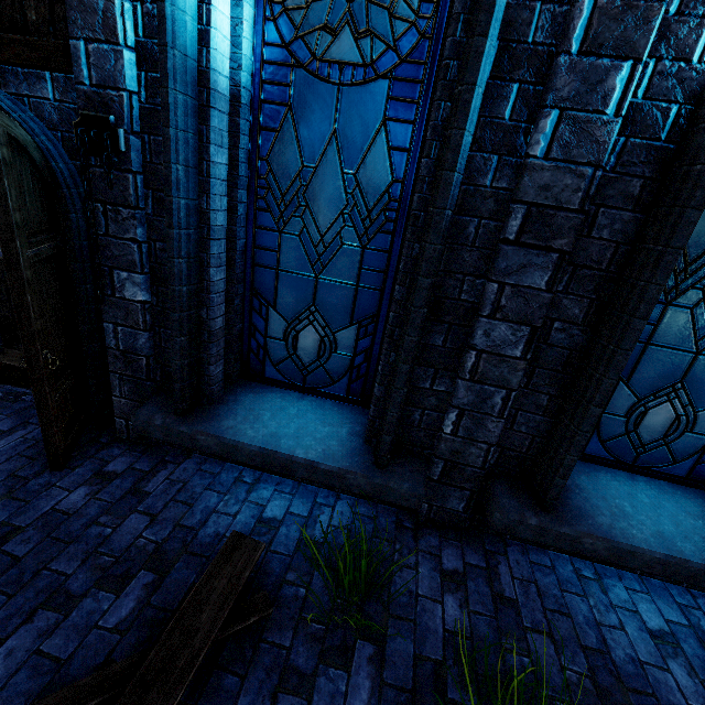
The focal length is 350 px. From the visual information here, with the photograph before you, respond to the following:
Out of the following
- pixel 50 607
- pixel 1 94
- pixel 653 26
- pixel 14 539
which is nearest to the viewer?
pixel 653 26

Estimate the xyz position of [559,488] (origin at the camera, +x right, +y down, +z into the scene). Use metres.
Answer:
(1.48, 0.97, 2.53)

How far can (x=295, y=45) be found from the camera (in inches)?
96.8

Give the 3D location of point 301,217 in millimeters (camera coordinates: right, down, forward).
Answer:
(-416, -1097, 2865)

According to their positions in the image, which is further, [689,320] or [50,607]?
[689,320]

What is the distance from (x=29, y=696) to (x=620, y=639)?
11.7 feet

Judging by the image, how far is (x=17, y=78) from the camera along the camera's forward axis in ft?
8.56

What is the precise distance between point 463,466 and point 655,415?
164 cm

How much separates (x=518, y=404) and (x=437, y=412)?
59 cm

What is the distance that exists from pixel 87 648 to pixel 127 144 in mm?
3134

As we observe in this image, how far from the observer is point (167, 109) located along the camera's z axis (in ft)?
6.98

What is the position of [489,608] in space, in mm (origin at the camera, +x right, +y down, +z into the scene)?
(979, 1829, 2518)

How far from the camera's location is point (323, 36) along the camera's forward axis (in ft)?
7.91

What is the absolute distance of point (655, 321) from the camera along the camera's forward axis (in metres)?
2.64

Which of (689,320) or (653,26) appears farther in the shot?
(689,320)

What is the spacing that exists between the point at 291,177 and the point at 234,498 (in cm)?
270

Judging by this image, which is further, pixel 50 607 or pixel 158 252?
pixel 158 252

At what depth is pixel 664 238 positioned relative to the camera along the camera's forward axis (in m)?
1.91

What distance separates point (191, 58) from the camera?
7.03 ft

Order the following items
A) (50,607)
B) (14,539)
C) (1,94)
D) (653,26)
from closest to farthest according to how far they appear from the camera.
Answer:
(653,26)
(50,607)
(14,539)
(1,94)

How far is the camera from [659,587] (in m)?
2.90

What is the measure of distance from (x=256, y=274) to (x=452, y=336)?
5.79ft

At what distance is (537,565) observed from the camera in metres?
2.91
